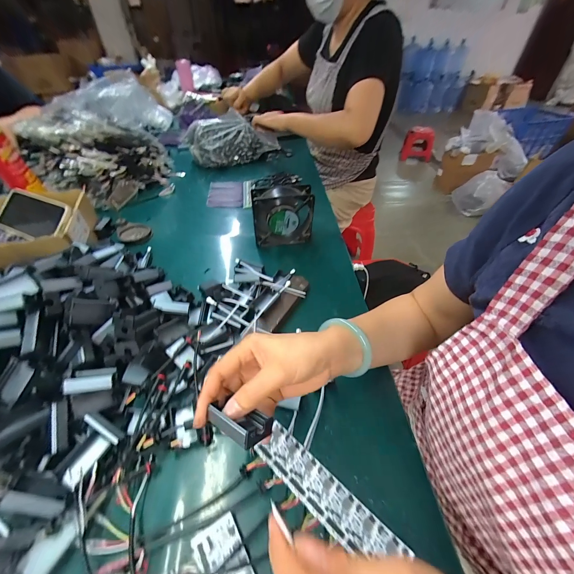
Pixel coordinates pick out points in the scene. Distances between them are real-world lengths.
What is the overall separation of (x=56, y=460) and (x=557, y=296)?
0.470 m

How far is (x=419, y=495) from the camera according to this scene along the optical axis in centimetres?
28.4

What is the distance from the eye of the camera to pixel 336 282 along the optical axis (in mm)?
595

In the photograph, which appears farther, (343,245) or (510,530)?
(343,245)

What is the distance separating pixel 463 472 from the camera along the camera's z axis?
22.8 cm

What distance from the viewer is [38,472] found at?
27.7 centimetres

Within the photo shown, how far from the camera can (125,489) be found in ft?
0.922

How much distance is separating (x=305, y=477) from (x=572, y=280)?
294 mm

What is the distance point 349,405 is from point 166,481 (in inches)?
9.00

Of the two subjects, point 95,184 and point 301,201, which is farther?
point 95,184

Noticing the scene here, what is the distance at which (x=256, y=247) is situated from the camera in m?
0.582

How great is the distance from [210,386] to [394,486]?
22.6 centimetres

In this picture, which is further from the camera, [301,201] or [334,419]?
[301,201]

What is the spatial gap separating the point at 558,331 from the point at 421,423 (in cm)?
22.9

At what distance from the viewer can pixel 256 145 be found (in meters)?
0.911

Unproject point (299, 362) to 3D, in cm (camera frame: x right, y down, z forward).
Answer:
(1.1, 6.8, 24.5)

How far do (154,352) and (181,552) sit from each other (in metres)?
0.213

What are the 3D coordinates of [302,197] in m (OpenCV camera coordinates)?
(0.029, -0.168, 0.513)

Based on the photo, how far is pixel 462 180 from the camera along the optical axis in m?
2.202

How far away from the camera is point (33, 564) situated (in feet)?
0.790

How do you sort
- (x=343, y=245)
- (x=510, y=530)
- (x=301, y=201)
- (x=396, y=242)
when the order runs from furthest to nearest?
(x=396, y=242)
(x=343, y=245)
(x=301, y=201)
(x=510, y=530)

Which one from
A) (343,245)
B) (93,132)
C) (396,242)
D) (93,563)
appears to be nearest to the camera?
(93,563)

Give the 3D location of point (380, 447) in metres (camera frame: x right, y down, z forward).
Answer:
(0.110, 0.188, 0.320)
